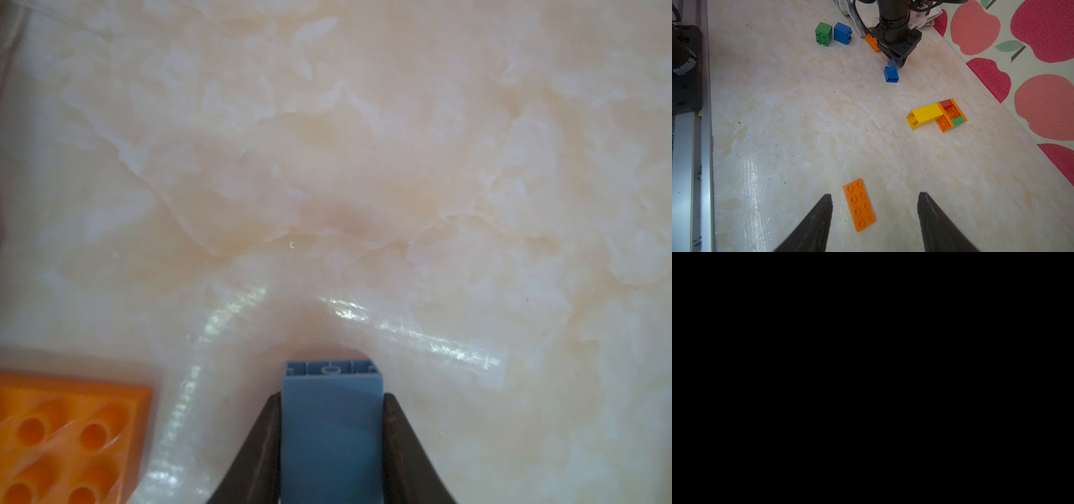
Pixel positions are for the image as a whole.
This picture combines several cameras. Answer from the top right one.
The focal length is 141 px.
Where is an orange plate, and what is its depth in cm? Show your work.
Pixel: (860, 205)
Opposite edges: (850, 208), (869, 201)
Apparent span = √((869 - 850)² + (208 - 201)²) = 20 px
Real span ≈ 3.3 cm
Depth = focal length × real span / apparent span = 141 × 3.3 / 20 = 23.3 cm
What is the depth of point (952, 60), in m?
0.518
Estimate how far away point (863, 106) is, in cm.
32.3
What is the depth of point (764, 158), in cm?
22.7
